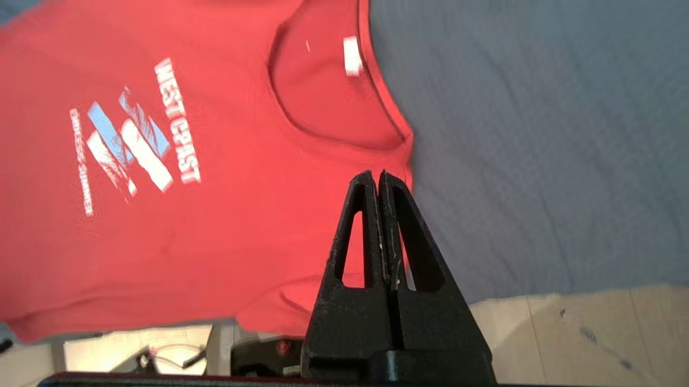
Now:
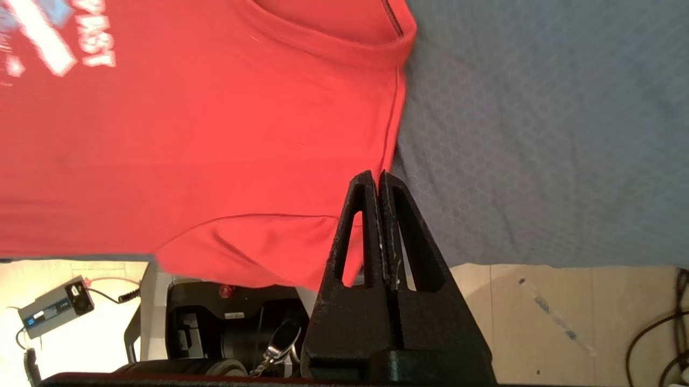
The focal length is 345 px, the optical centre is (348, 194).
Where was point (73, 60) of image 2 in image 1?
[172, 178]
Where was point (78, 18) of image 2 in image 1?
[175, 148]
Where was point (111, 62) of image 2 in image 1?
[199, 177]
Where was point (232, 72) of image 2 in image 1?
[286, 176]
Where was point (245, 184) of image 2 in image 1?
[302, 255]
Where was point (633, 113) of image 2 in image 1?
[581, 174]
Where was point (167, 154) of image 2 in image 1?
[243, 239]
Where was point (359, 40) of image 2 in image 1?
[375, 146]
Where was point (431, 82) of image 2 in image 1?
[430, 168]
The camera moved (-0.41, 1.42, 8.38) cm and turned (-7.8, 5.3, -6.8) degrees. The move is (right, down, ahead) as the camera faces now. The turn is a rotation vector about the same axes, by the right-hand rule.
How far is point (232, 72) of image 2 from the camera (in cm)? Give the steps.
Same point in image 1: (286, 176)
Lens distortion: small
With the camera's turn undone = (286, 176) rotated by (7.8, -5.3, 6.8) degrees = (257, 118)
Parallax in y = 118 - 72 = 46 px
Pixels from centre = 118 - 194 = -76 px
Depth = (focal length · move down - pixels from centre · move ahead) / parallax = (345 · 1.42 - (-76) · 8.38) / 46 = (489.9 - (-636.88)) / 46 = 1126.78 / 46 = 24.5 cm
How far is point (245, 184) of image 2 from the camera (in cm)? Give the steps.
Same point in image 1: (302, 255)
Lens distortion: small
With the camera's turn undone = (302, 255) rotated by (7.8, -5.3, 6.8) degrees = (266, 200)
Parallax in x = 266 - 245 = 21 px
Pixels from centre = 266 - 348 = -82 px
Depth = (focal length · move right - pixels from centre · move ahead) / parallax = (345 · (-0.41) - (-82) · 8.38) / 21 = (-141.45 - (-687.16)) / 21 = 545.71 / 21 = 26.0 cm
